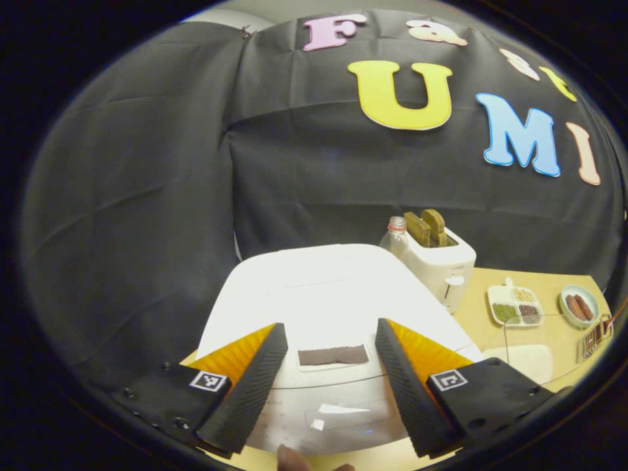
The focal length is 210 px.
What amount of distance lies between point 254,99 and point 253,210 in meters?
0.541

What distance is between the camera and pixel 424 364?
7.7 centimetres

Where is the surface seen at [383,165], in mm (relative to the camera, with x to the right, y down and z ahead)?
(219, -256, 610)

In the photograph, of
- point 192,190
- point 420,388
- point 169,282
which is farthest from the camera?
point 192,190

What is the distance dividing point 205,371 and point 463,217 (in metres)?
0.754

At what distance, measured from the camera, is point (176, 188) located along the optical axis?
611mm

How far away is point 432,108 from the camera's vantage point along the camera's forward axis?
46.2cm

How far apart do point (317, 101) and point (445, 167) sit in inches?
19.60

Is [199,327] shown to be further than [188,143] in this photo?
Yes

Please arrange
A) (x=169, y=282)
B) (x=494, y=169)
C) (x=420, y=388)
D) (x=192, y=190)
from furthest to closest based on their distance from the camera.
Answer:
1. (x=192, y=190)
2. (x=169, y=282)
3. (x=494, y=169)
4. (x=420, y=388)

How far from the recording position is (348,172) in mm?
659

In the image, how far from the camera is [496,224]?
51.7 centimetres

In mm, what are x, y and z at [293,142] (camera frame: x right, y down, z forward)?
(-79, -374, 679)

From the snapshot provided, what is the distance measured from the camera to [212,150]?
71.0 cm

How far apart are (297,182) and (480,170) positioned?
25.26 inches

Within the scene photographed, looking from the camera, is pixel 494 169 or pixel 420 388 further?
pixel 494 169

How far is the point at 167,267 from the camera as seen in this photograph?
23.52 inches

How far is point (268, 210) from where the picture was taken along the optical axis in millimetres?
829

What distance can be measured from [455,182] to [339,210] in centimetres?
41.5

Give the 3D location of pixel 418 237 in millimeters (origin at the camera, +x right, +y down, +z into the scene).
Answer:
(215, 3, 394)

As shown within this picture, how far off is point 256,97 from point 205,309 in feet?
3.271

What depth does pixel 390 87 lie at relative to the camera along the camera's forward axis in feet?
1.576

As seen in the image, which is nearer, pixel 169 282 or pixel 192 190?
pixel 169 282
